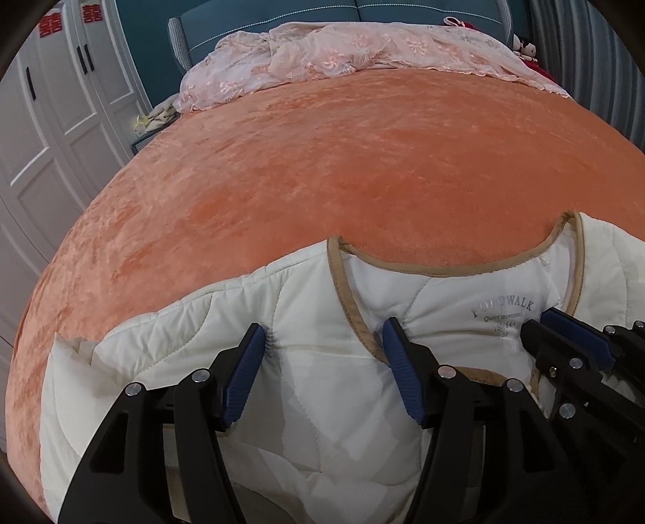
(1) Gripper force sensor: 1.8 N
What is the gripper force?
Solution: The gripper force reads 1.8 N.
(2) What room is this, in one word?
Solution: Bedroom
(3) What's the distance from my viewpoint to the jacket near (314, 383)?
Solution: About 94 mm from the camera.
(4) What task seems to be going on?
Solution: Black grippers seem to be handling or folding a white quilted garment on a bed.
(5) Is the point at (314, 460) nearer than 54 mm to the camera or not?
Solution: no
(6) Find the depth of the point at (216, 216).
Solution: The camera is 190 mm from the point at (216, 216).
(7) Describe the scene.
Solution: A white quilted garment with tan trim lies on an orange bed, with black grippers with blue pads over it. A pale pink floral cloth is at the head of the bed, by a blue-grey headboard. White cabinets with dark handles stand on the left.
